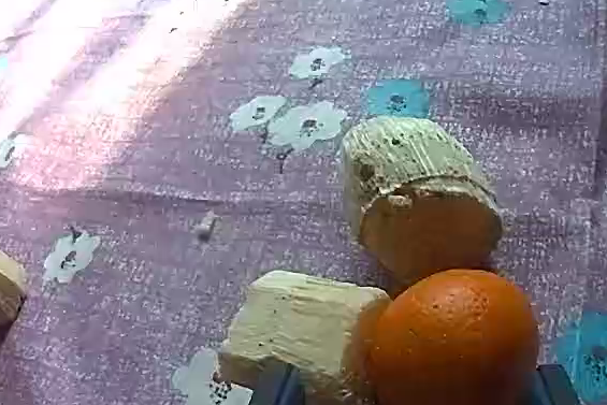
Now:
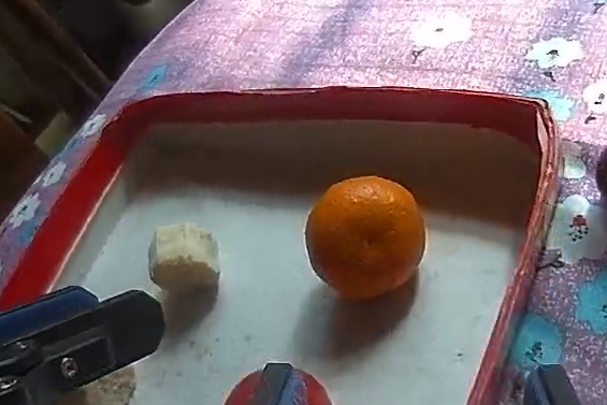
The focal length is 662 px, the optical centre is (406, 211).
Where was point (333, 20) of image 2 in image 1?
out of view
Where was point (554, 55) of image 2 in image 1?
out of view
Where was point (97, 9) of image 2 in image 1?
out of view
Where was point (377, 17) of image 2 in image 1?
out of view
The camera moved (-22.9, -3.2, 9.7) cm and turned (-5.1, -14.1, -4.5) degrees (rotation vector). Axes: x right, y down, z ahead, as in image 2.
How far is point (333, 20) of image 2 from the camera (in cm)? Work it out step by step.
Match in image 1: out of view, so can't triangulate
Depth by eye ≈ 31.8 cm
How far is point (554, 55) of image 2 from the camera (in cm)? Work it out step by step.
Match in image 1: out of view, so can't triangulate
Depth by eye ≈ 24.5 cm
